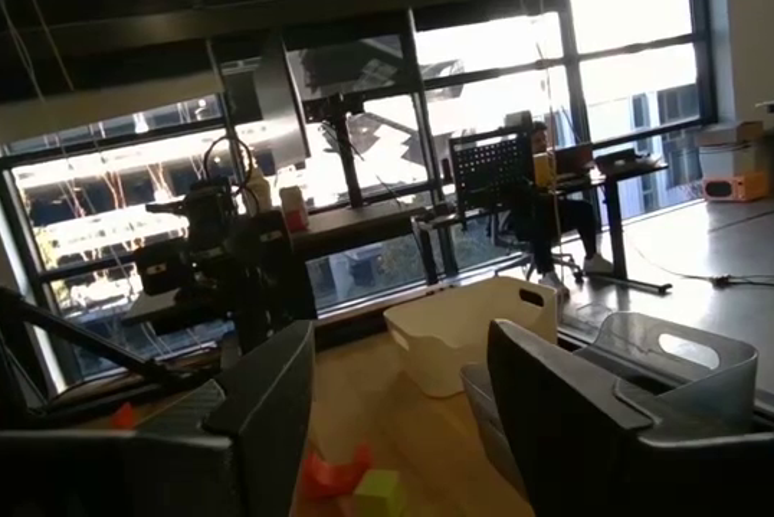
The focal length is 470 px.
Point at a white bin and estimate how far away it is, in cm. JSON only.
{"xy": [438, 324], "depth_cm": 66.6}
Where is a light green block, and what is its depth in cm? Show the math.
Location: (377, 494)
Edge pixels: (354, 493), (403, 493)
Span in the image = 403 - 354 = 49 px
Real span ~ 4.0 cm
Distance = focal length * real span / span in the image = 470 * 4.0 / 49 = 38.4 cm
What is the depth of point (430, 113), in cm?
365.1
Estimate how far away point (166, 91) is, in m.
3.136
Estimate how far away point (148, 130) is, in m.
3.179
